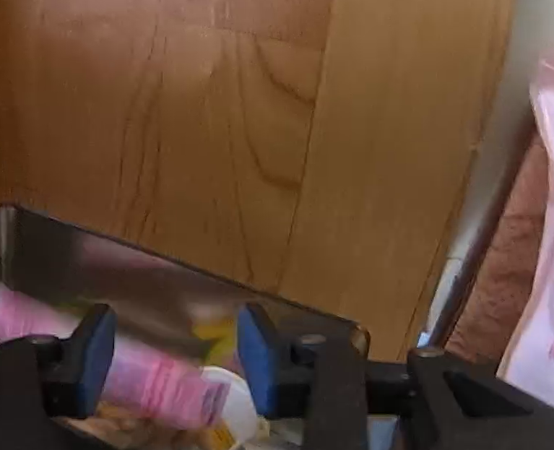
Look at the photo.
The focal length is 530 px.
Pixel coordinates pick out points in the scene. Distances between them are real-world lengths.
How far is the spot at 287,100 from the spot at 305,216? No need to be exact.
The distance from the spot at 287,100 to the spot at 305,216 is 0.07 metres.
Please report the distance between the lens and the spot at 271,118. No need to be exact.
The z-distance from the camera to the spot at 271,118 is 0.29 metres.
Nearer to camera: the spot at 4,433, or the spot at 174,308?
The nearer to the camera, of the spot at 4,433 and the spot at 174,308, is the spot at 4,433.
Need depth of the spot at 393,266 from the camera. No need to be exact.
Seen from the camera, the spot at 393,266 lies at a depth of 0.32 metres.
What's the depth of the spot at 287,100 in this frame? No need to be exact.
The camera is separated from the spot at 287,100 by 0.28 metres.
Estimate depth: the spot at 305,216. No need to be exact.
The distance from the camera to the spot at 305,216 is 0.32 metres.
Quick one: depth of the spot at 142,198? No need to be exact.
The depth of the spot at 142,198 is 0.34 metres.
